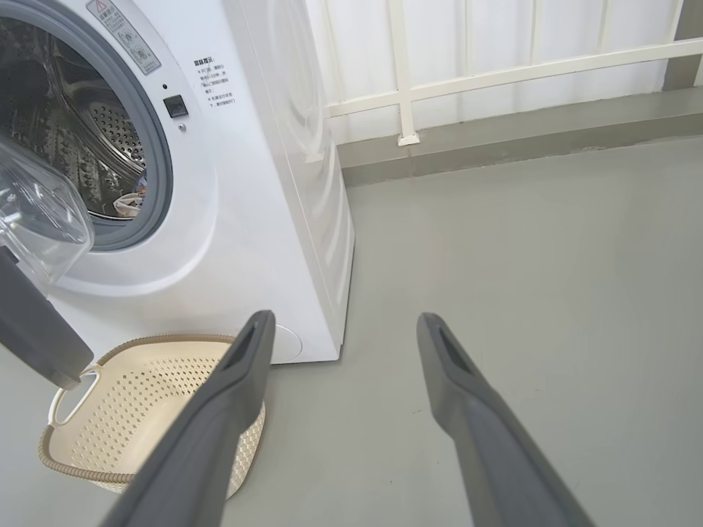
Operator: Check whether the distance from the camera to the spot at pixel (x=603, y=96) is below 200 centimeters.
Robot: Yes.
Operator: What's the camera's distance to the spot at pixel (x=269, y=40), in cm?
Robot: 41.1 centimeters.
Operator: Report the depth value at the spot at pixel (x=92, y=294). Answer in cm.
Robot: 54.0 centimeters.
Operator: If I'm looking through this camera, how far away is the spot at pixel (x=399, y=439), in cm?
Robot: 47.8 centimeters.
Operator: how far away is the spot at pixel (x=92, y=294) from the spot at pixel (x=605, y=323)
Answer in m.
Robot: 0.805 meters.
